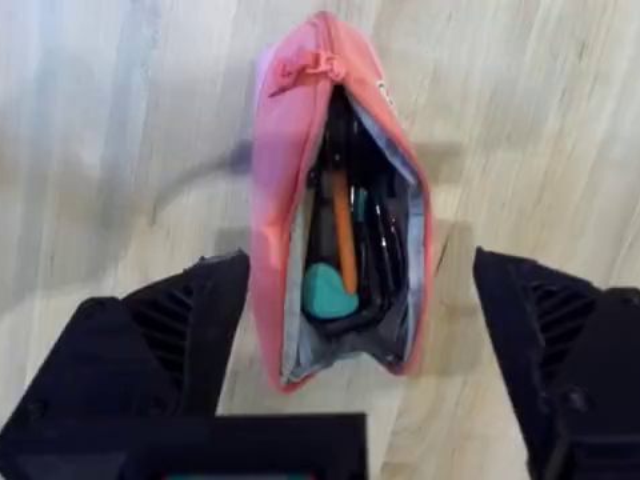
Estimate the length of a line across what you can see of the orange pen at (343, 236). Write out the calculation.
Physical size ≈ 8.2 cm
Edges: (338, 169), (349, 293)
Apparent size = √((349 - 338)² + (293 - 169)²) = 124 px
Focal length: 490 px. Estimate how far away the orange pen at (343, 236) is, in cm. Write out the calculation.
Distance = focal length × physical size / apparent size = 490 × 8.2 / 124 = 32.4 cm
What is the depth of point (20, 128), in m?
0.32
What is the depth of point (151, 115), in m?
0.33
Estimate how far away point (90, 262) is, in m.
0.35
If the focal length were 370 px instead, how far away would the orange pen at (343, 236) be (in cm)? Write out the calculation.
Distance = focal length × physical size / apparent size = 370 × 8.2 / 124 = 24.5 cm
